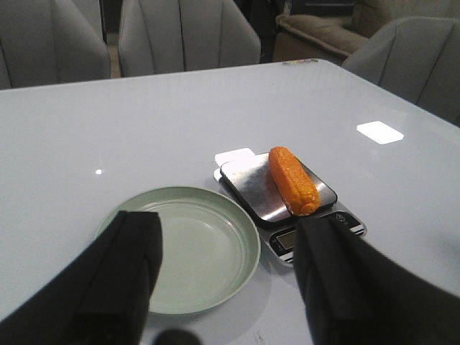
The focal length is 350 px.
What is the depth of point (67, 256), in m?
0.423
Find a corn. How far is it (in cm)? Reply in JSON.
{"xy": [297, 190], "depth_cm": 45.2}
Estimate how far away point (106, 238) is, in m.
0.096
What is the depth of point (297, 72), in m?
1.021
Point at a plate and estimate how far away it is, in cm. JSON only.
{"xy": [211, 244], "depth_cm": 45.2}
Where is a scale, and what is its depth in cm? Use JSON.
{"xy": [243, 175], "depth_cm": 52.6}
